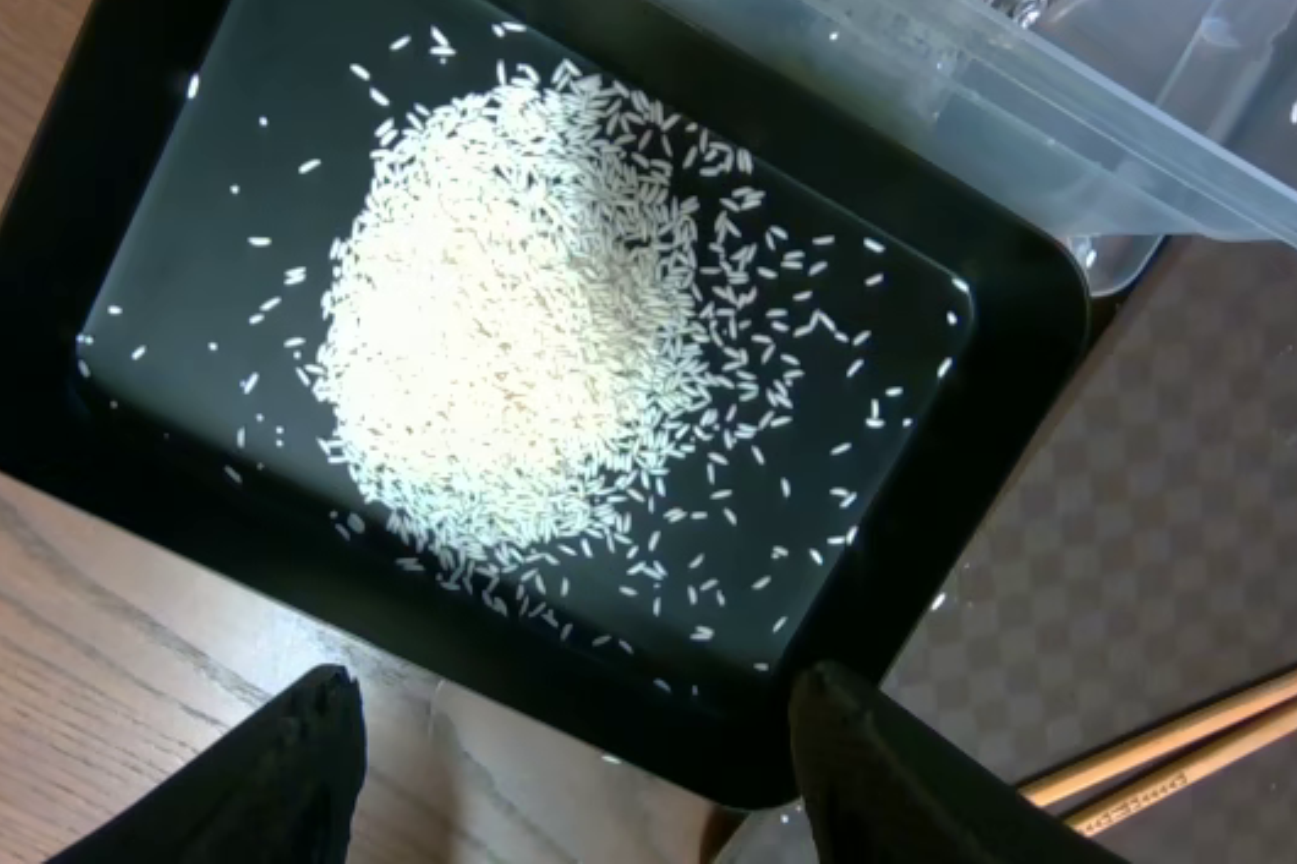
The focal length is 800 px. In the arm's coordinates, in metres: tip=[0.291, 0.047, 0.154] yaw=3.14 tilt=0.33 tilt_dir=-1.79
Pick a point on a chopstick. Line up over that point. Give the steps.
Chopstick: pixel (1210, 755)
Where the gripper would land: (530, 461)
Gap right in the picture ≈ 0.248 m
Gap up in the picture ≈ -0.111 m
Picture right, in the arm's axes = (cos(yaw), sin(yaw)) = (cos(3.14), sin(3.14)) = (-1.000, 0.002)
Picture up, in the arm's axes = (-sin(yaw), cos(yaw)) = (-0.002, -1.000)
Move = gap right * picture right + gap up * picture up = 0.248 * (-1.000, 0.002) + (-0.111) * (-0.002, -1.000) = (-0.248, 0.111) m
Target = tip + move = (0.291, 0.047) + (-0.248, 0.111) = (0.043, 0.158) m
Length of the move = sqrt((-0.248)^2 + 0.111^2) = 0.272 m
Lined up before the move (within 0.02 m)? 0.272 >= 0.02, so no
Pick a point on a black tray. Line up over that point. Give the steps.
Black tray: pixel (116, 436)
Where the gripper would land: (530, 461)
Gap right in the picture ≈ -0.131 m
Gap up in the picture ≈ 0.008 m
Picture right, in the arm's axes = (cos(yaw), sin(yaw)) = (cos(3.14), sin(3.14)) = (-1.000, 0.002)
Picture up, in the arm's axes = (-sin(yaw), cos(yaw)) = (-0.002, -1.000)
Move = gap right * picture right + gap up * picture up = -0.131 * (-1.000, 0.002) + 0.008 * (-0.002, -1.000) = (0.131, -0.008) m
Target = tip + move = (0.291, 0.047) + (0.131, -0.008) = (0.422, 0.039) m
Length of the move = sqrt(0.131^2 + (-0.008)^2) = 0.131 m
Lined up before the move (within 0.02 m)? 0.131 >= 0.02, so no
